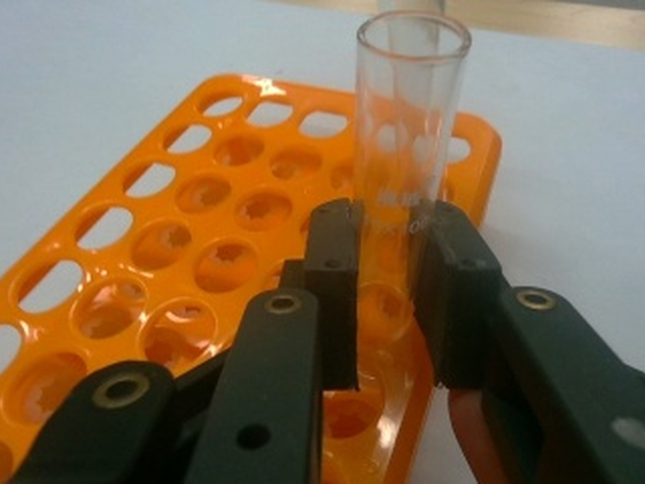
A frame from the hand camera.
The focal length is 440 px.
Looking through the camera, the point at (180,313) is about 11.7 cm away.
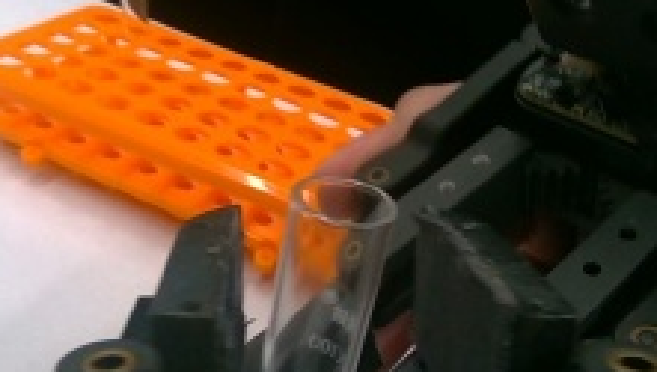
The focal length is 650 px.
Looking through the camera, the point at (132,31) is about 40.1 cm away.
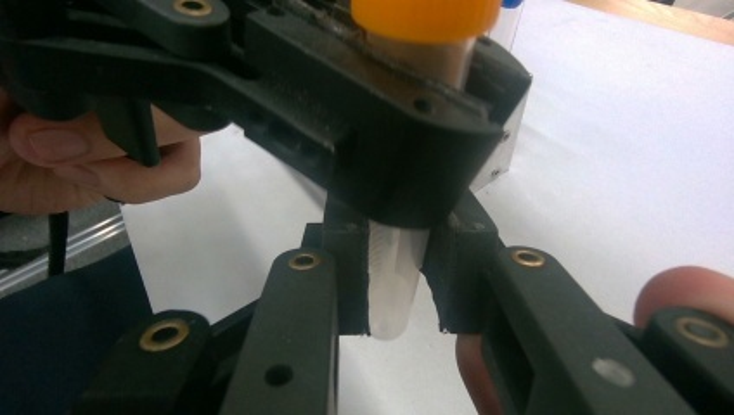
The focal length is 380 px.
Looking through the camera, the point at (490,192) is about 24.9 cm away.
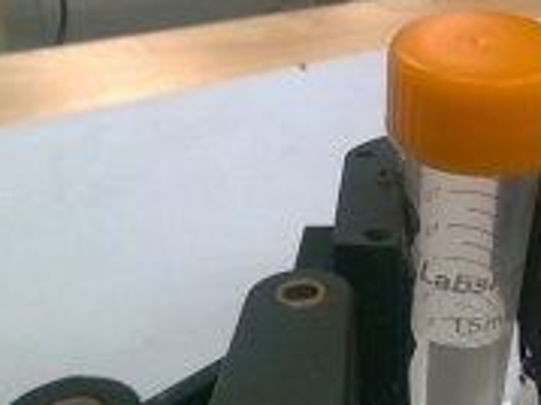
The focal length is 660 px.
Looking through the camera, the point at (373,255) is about 7.9 cm away.
